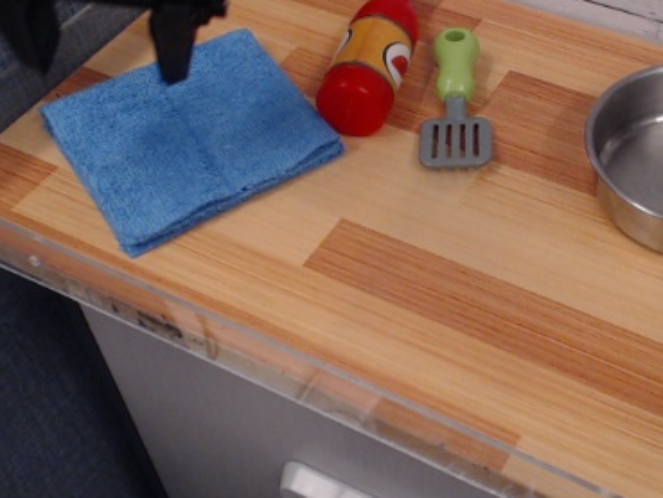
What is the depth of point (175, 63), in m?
0.44
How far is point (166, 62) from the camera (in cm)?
44.1
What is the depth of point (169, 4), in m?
0.41
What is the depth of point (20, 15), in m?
0.42
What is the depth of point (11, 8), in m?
0.41
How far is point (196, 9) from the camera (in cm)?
42.7
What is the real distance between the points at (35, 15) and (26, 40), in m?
0.01
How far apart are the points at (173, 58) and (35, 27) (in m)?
0.06
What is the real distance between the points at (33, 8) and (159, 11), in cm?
5.9
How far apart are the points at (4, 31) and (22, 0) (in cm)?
1.9
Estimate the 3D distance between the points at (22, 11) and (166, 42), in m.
0.05
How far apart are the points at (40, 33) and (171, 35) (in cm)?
6.1
